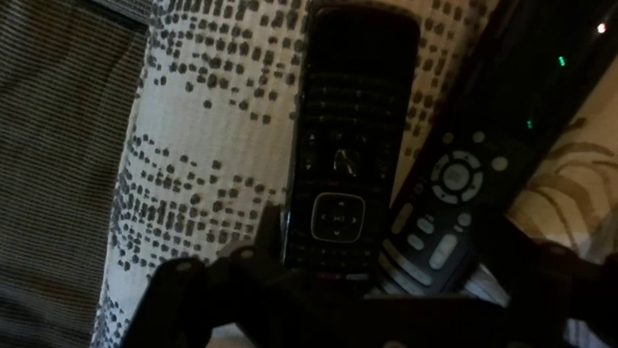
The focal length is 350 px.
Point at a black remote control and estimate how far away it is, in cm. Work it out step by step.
Pixel: (363, 37)
Endpoints: (294, 135), (399, 149)
Size in the image = √((399 − 294)² + (149 − 135)²) = 106 px
True size ≈ 5.3 cm
Distance from the camera = focal length × true size ÷ size in the image = 350 × 5.3 ÷ 106 = 17.5 cm
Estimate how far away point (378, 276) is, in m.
0.198
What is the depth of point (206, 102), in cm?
19.2
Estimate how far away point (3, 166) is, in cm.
37.4
